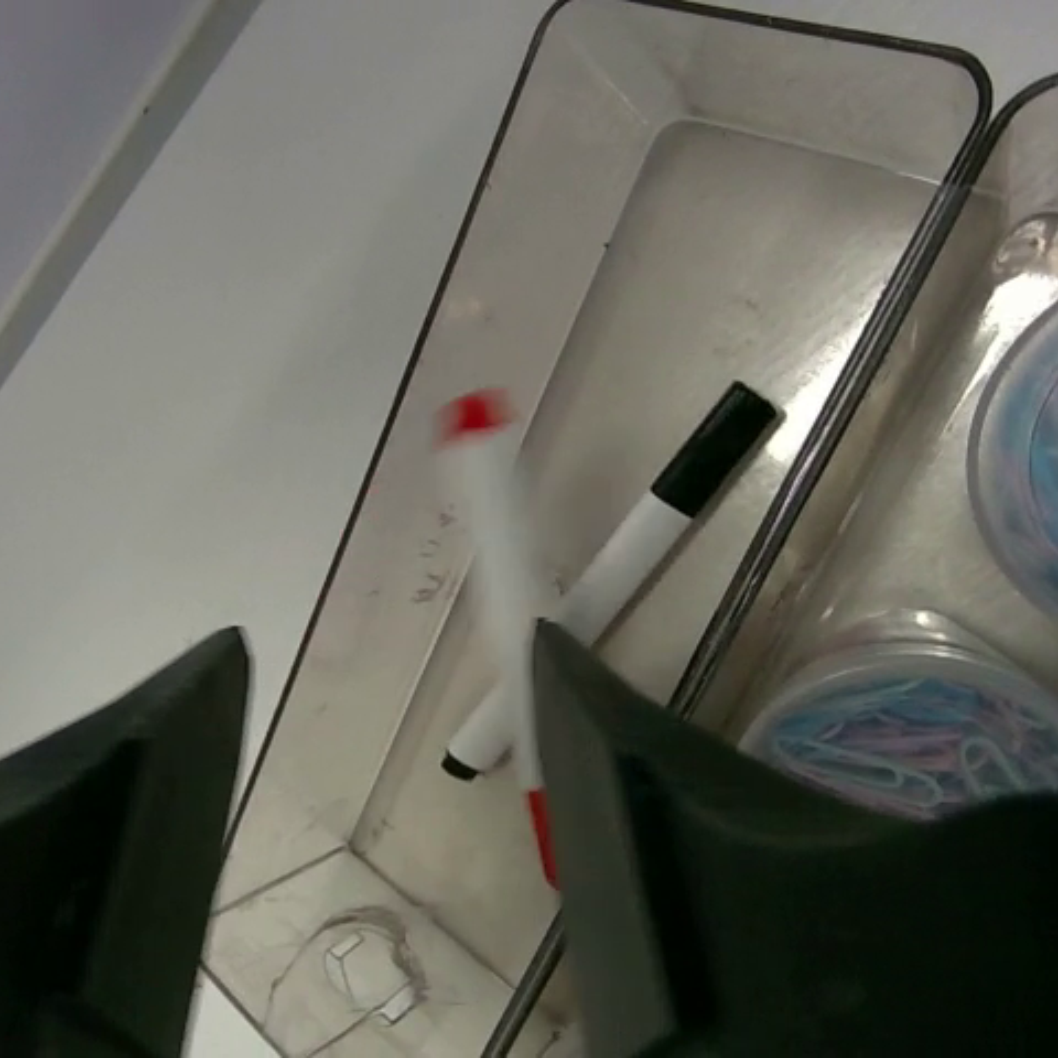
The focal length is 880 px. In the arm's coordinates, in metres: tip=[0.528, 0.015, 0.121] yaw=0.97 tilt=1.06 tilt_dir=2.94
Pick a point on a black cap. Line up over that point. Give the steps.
Black cap: pixel (730, 430)
Going straight down, the gripper lands at: (590, 627)
Offset right in the picture ≈ 0.037 m
Offset up in the picture ≈ 0.045 m
Picture right, in the arm's axes = (cos(yaw), sin(yaw)) = (cos(0.97), sin(0.97)) = (0.565, 0.825)
Picture up, in the arm's axes = (-sin(yaw), cos(yaw)) = (-0.825, 0.565)
Move = offset right · picture right + offset up · picture up = 0.037 · (0.565, 0.825) + 0.045 · (-0.825, 0.565) = (-0.016, 0.056) m
New position = tip + move = (0.528, 0.015) + (-0.016, 0.056) = (0.512, 0.071) m
Length of the move = √((-0.016)² + 0.056²) = 0.058 m
Already lined up (within 0.02 m)? 0.058 ≥ 0.02, so no
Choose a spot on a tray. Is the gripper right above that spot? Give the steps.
Tray: pixel (706, 203)
Going straight down, the gripper lands at: (590, 627)
Offset right in the picture ≈ 0.033 m
Offset up in the picture ≈ 0.099 m
Picture right, in the arm's axes = (cos(yaw), sin(yaw)) = (cos(0.97), sin(0.97)) = (0.565, 0.825)
Picture up, in the arm's axes = (-sin(yaw), cos(yaw)) = (-0.825, 0.565)
Move = offset right · picture right + offset up · picture up = 0.033 · (0.565, 0.825) + 0.099 · (-0.825, 0.565) = (-0.063, 0.083) m
New position = tip + move = (0.528, 0.015) + (-0.063, 0.083) = (0.465, 0.098) m
Length of the move = √((-0.063)² + 0.083²) = 0.104 m
Lined up (within 0.02 m)? 0.104 ≥ 0.02, so no
